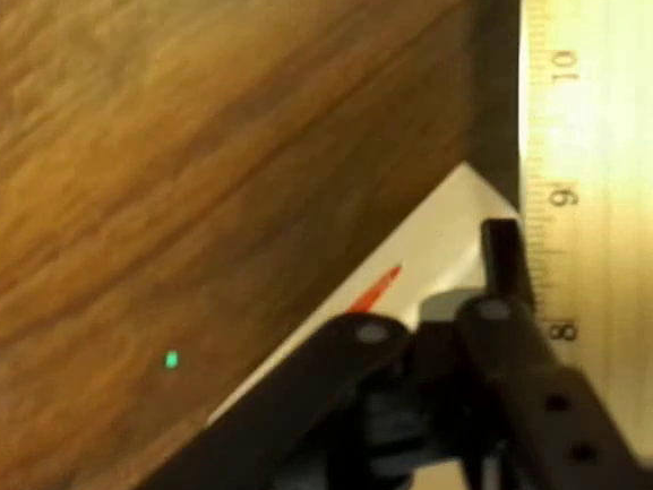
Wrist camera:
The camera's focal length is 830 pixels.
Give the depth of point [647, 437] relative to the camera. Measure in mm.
Roughly 155 mm from the viewpoint.
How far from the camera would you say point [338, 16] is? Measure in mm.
I'd say 273 mm.
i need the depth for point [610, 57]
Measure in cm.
Roughly 14.9 cm from the viewpoint.
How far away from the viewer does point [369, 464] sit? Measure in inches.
Depth: 4.8 in.
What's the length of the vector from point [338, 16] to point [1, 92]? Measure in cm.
It's about 10.9 cm.
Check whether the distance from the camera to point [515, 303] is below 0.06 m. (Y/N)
N
